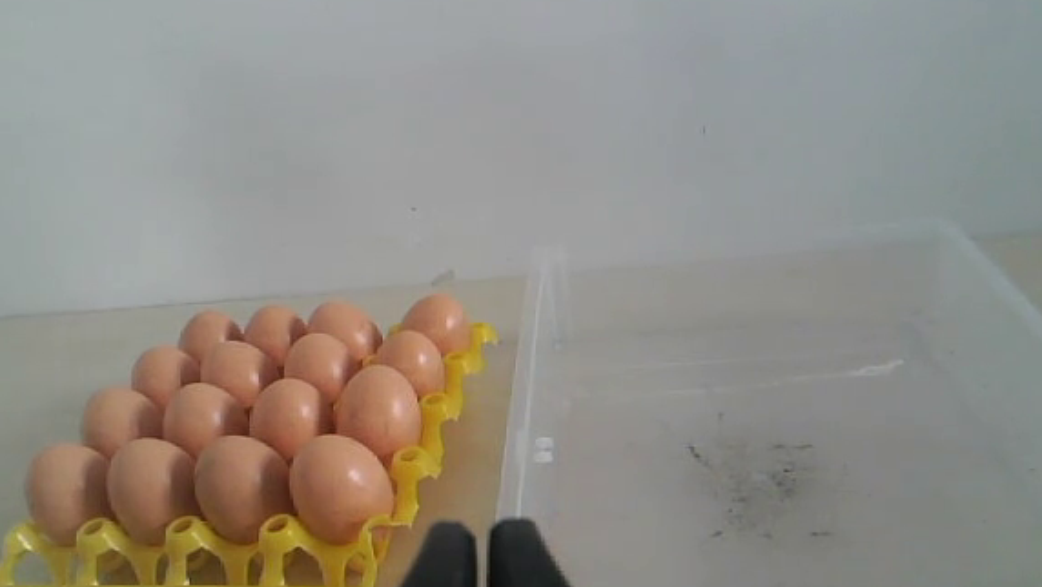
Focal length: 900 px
Turning the picture 90 degrees clockwise into portrait, which half would hold the yellow tray at (130, 580), the top or bottom?

Top.

As a diptych made by cutting this image in two, which panel omits the part of the yellow tray at (130, 580), right or left?

Right.

